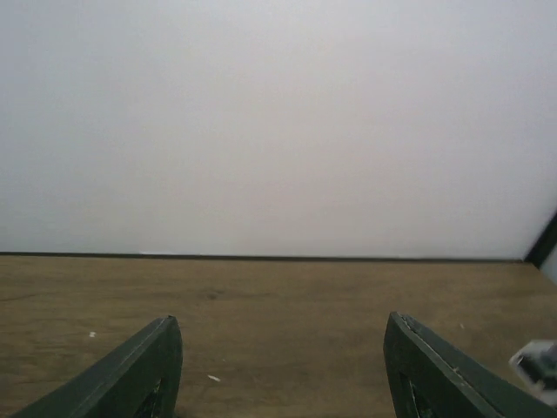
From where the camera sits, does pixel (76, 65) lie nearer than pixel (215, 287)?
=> Yes.
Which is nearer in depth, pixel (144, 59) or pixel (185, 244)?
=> Pixel (144, 59).
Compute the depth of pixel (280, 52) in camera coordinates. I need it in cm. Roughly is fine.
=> The camera is 50cm from pixel (280, 52).
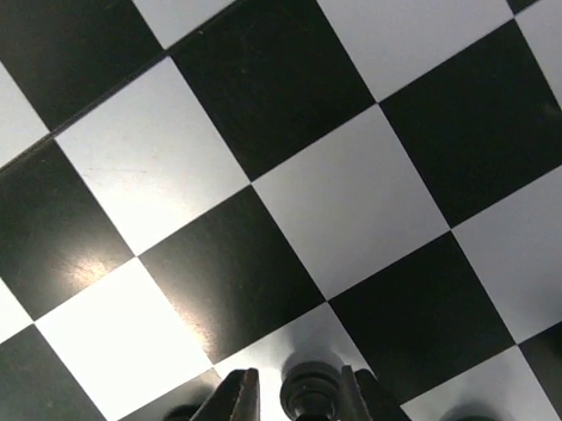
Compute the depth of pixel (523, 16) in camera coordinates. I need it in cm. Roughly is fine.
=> The camera is 9cm from pixel (523, 16).
